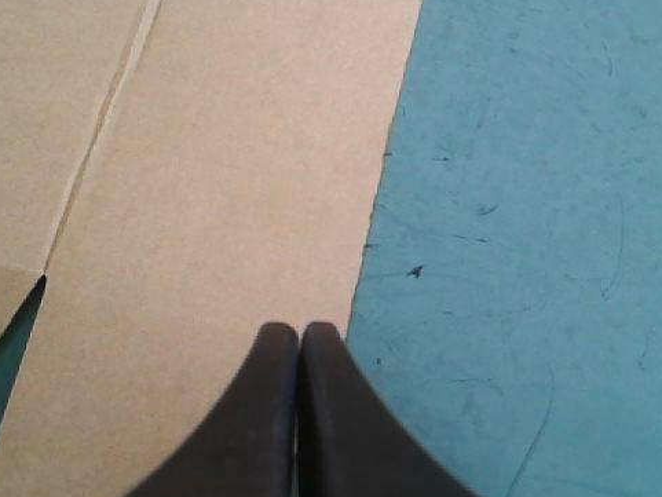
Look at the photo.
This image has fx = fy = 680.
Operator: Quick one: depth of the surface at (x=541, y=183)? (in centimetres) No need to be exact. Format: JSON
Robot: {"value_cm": 24}
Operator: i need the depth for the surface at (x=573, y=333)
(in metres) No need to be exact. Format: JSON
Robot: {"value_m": 0.23}
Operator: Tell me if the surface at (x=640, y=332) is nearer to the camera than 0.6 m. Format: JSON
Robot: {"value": true}
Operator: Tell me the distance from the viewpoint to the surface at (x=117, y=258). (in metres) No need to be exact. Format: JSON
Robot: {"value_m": 0.23}
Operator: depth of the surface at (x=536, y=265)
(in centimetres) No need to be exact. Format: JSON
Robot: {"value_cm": 24}
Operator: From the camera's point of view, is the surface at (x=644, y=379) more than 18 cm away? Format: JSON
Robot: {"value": true}
